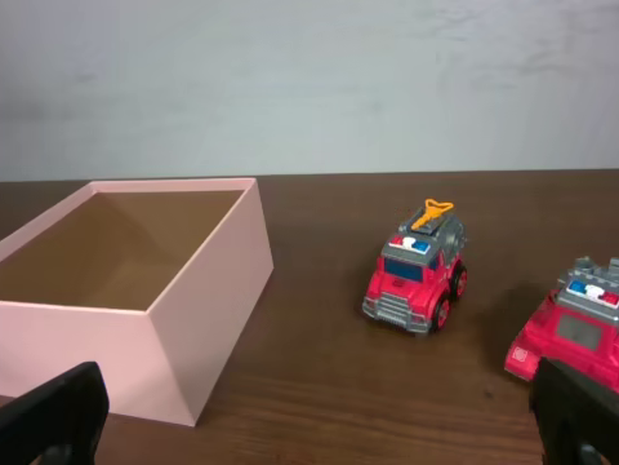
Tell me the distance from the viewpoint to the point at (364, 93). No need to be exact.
57 cm
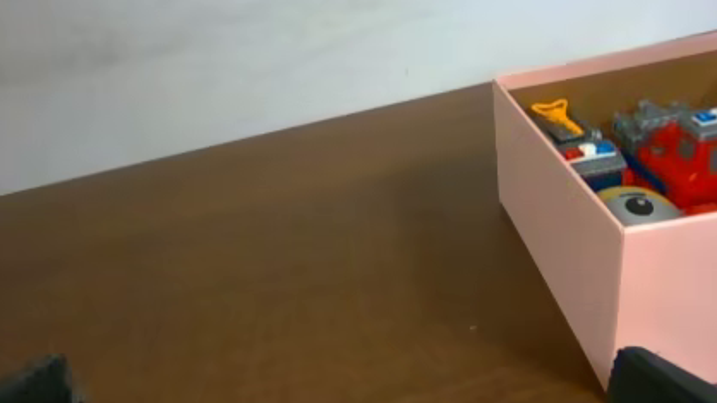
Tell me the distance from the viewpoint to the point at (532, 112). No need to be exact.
39 cm
